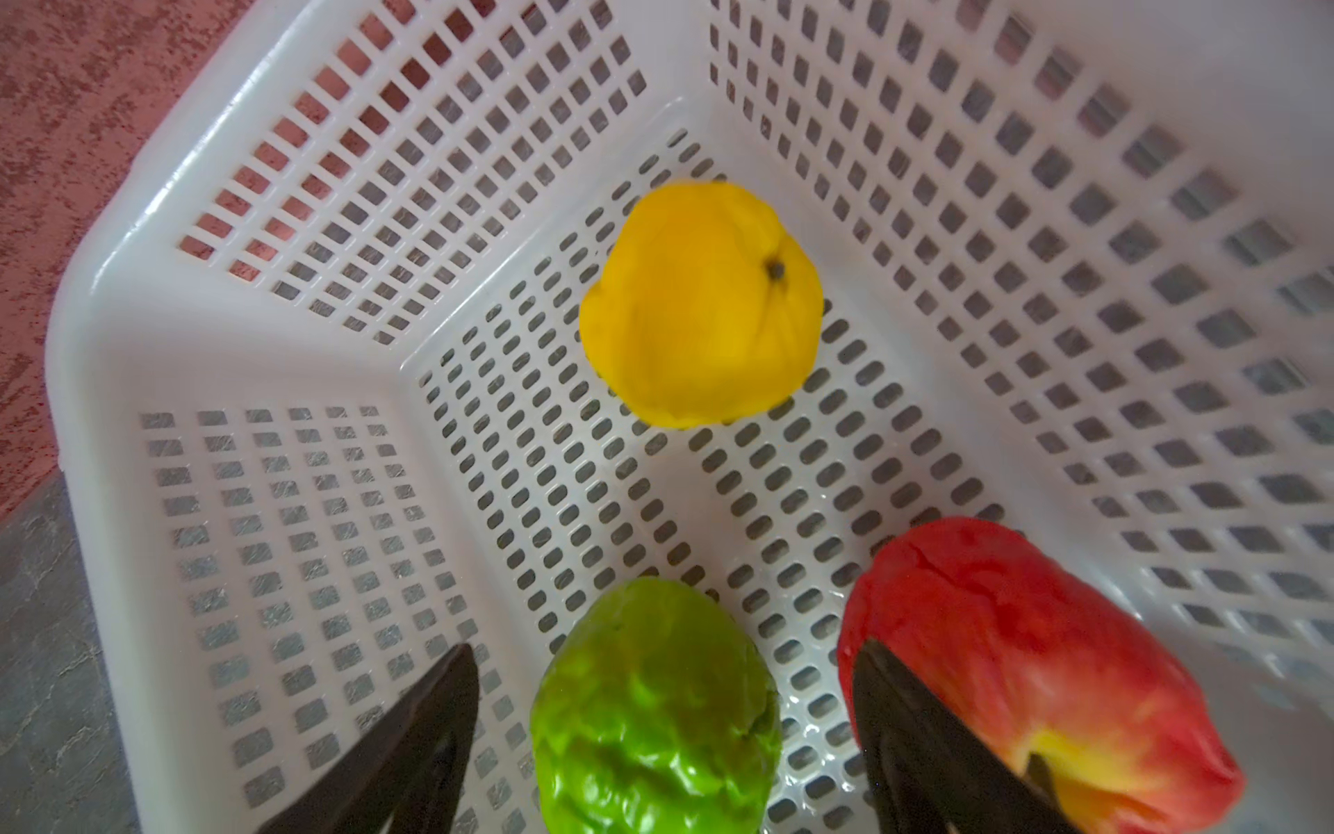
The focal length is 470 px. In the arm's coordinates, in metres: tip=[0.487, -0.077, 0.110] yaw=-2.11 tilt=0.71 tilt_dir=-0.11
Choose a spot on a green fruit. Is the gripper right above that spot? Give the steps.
Green fruit: pixel (655, 707)
Going straight down, the gripper lands at: (707, 614)
Error right in the picture ≈ -0.007 m
Error up in the picture ≈ -0.015 m
Picture right, in the arm's axes = (cos(yaw), sin(yaw)) = (cos(-2.11), sin(-2.11)) = (-0.513, -0.858)
Picture up, in the arm's axes = (-sin(yaw), cos(yaw)) = (0.858, -0.513)
Move = error right × picture right + error up × picture up = -0.007 × (-0.513, -0.858) + (-0.015) × (0.858, -0.513) = (-0.009, 0.014) m
Goal = tip + move = (0.487, -0.077) + (-0.009, 0.014) = (0.478, -0.063) m
Length of the move = √((-0.009)² + 0.014²) = 0.017 m
Lined up (within 0.02 m)? 0.017 < 0.02, so yes
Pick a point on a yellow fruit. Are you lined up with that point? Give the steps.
Yellow fruit: pixel (734, 290)
Going straight down, the gripper lands at: (707, 614)
Error right in the picture ≈ 0.013 m
Error up in the picture ≈ 0.087 m
Picture right, in the arm's axes = (cos(yaw), sin(yaw)) = (cos(-2.11), sin(-2.11)) = (-0.513, -0.858)
Picture up, in the arm's axes = (-sin(yaw), cos(yaw)) = (0.858, -0.513)
Move = error right × picture right + error up × picture up = 0.013 × (-0.513, -0.858) + 0.087 × (0.858, -0.513) = (0.068, -0.056) m
Goal = tip + move = (0.487, -0.077) + (0.068, -0.056) = (0.555, -0.133) m
Length of the move = √(0.068² + (-0.056)²) = 0.088 m
Lined up (within 0.02 m)? 0.088 ≥ 0.02, so no
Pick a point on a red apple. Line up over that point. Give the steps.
Red apple: pixel (1049, 670)
Going straight down, the gripper lands at: (707, 614)
Error right in the picture ≈ 0.074 m
Error up in the picture ≈ 0.002 m
Picture right, in the arm's axes = (cos(yaw), sin(yaw)) = (cos(-2.11), sin(-2.11)) = (-0.513, -0.858)
Picture up, in the arm's axes = (-sin(yaw), cos(yaw)) = (0.858, -0.513)
Move = error right × picture right + error up × picture up = 0.074 × (-0.513, -0.858) + 0.002 × (0.858, -0.513) = (-0.036, -0.065) m
Goal = tip + move = (0.487, -0.077) + (-0.036, -0.065) = (0.451, -0.142) m
Length of the move = √((-0.036)² + (-0.065)²) = 0.074 m
Lined up before moving (within 0.02 m)? 0.074 ≥ 0.02, so no
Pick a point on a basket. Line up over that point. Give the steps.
Basket: pixel (363, 473)
Going straight down, the gripper lands at: (707, 614)
Error right in the picture ≈ -0.147 m
Error up in the picture ≈ 0.040 m
Picture right, in the arm's axes = (cos(yaw), sin(yaw)) = (cos(-2.11), sin(-2.11)) = (-0.513, -0.858)
Picture up, in the arm's axes = (-sin(yaw), cos(yaw)) = (0.858, -0.513)
Move = error right × picture right + error up × picture up = -0.147 × (-0.513, -0.858) + 0.040 × (0.858, -0.513) = (0.110, 0.106) m
Goal = tip + move = (0.487, -0.077) + (0.110, 0.106) = (0.597, 0.029) m
Length of the move = √(0.110² + 0.106²) = 0.153 m
Lined up before moving (within 0.02 m)? 0.153 ≥ 0.02, so no
